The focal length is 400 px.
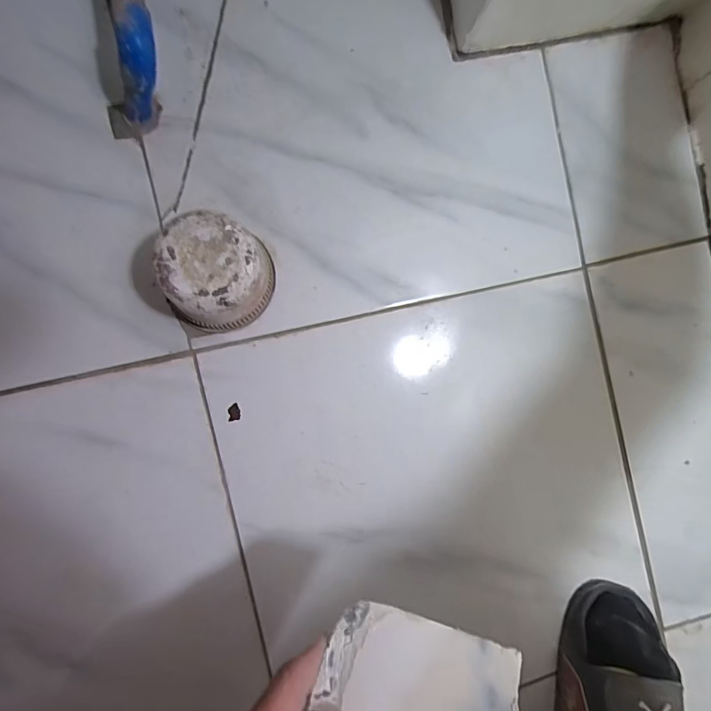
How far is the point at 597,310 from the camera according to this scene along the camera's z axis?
41.9 cm

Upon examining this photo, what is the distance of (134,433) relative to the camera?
35.1 centimetres

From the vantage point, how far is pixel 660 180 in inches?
16.44

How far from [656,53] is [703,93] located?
0.06 metres

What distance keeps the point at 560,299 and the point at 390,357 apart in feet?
0.62

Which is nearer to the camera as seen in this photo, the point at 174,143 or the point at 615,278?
the point at 174,143

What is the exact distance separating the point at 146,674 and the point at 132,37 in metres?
0.54

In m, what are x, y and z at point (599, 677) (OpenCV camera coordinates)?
(0.223, 0.294, 0.365)

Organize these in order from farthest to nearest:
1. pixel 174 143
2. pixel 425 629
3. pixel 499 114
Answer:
pixel 499 114 > pixel 174 143 > pixel 425 629

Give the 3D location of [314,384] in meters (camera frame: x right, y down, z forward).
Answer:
(-0.038, 0.027, 0.373)

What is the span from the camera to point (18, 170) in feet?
1.10

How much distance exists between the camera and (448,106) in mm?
386

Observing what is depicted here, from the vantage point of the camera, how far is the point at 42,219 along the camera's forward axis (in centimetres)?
33.8

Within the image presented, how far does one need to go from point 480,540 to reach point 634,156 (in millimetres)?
424

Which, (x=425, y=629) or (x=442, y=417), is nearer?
(x=425, y=629)

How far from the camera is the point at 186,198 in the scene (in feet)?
1.15

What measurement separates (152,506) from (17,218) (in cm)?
26.9

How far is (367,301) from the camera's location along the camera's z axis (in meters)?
0.38

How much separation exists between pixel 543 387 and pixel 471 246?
0.531ft

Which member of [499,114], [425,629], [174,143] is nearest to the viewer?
[425,629]

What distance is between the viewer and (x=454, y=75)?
387mm

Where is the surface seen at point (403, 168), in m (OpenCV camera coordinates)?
(0.046, -0.179, 0.383)
